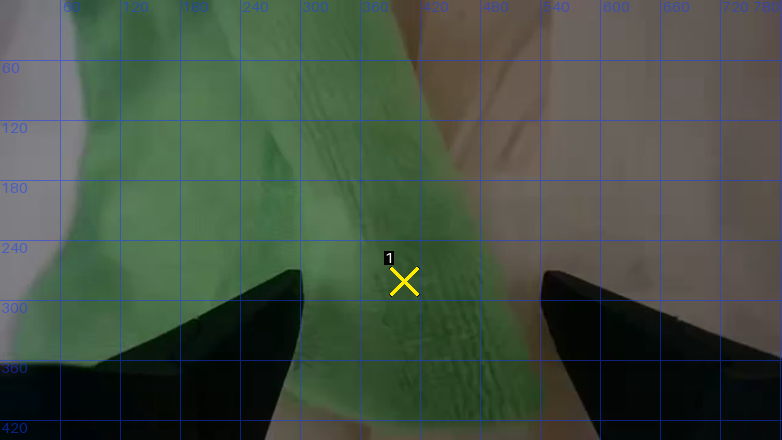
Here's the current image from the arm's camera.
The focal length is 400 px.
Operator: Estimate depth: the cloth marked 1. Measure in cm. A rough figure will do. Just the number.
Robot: 13
